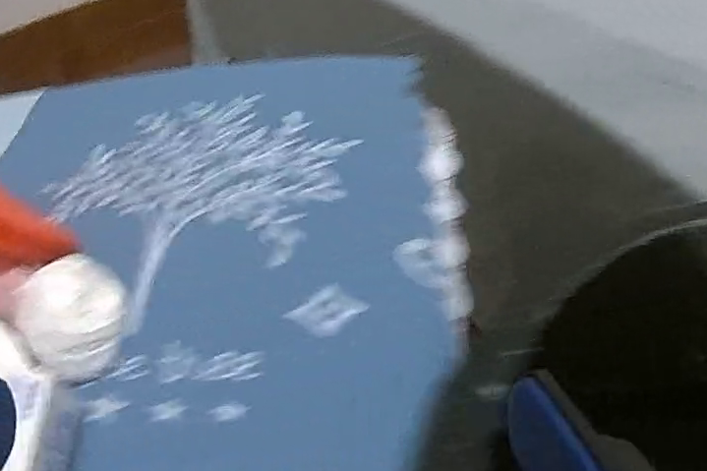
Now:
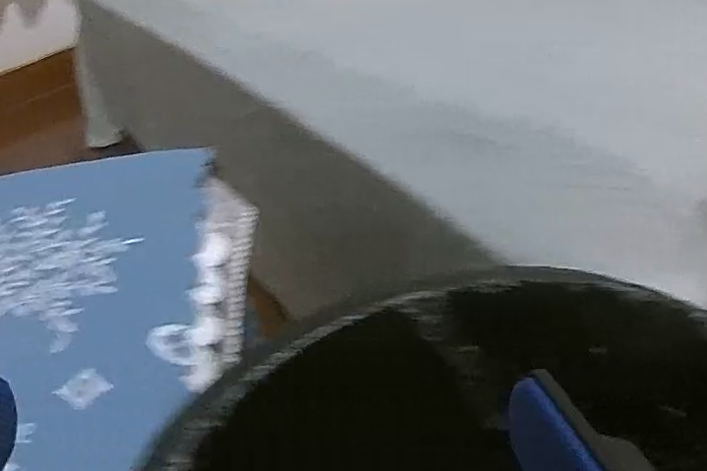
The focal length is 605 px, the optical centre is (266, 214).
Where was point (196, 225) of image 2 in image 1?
[415, 135]
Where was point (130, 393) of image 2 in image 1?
[384, 317]
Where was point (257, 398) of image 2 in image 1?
[563, 319]
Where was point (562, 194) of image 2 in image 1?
out of view
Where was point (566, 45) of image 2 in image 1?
out of view
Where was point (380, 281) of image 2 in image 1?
[552, 224]
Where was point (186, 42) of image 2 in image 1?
out of view
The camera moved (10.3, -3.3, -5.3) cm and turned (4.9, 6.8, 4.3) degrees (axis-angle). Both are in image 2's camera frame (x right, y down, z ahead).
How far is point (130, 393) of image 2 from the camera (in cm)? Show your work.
Match in image 1: (384, 317)
Lens distortion: too large to triangulate
Depth ≈ 31.8 cm
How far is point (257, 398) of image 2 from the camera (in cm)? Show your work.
Match in image 1: (563, 319)
Lens distortion: too large to triangulate
Depth ≈ 28.5 cm
